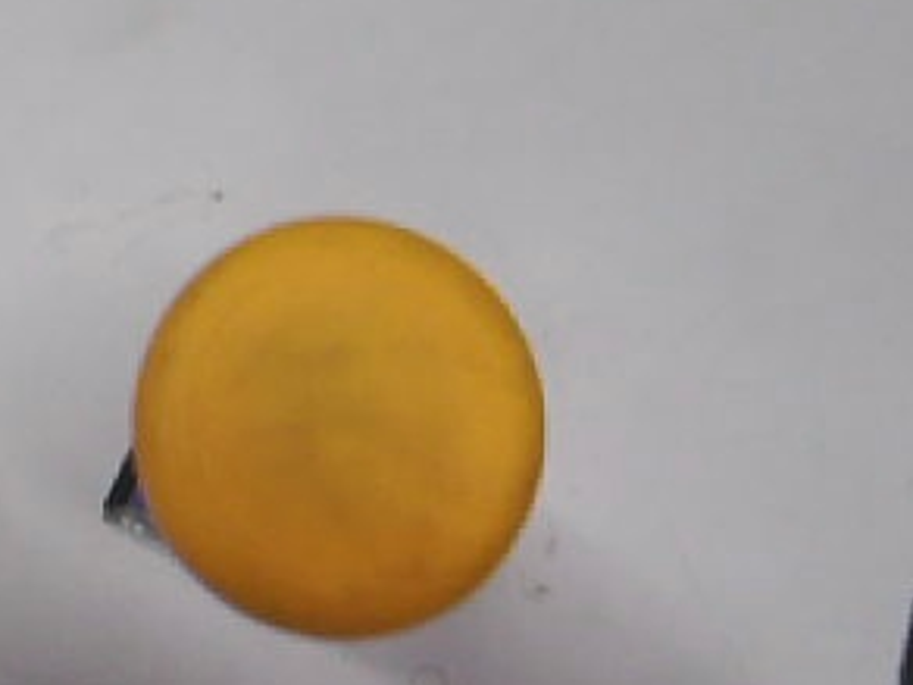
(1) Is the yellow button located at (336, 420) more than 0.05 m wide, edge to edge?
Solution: no
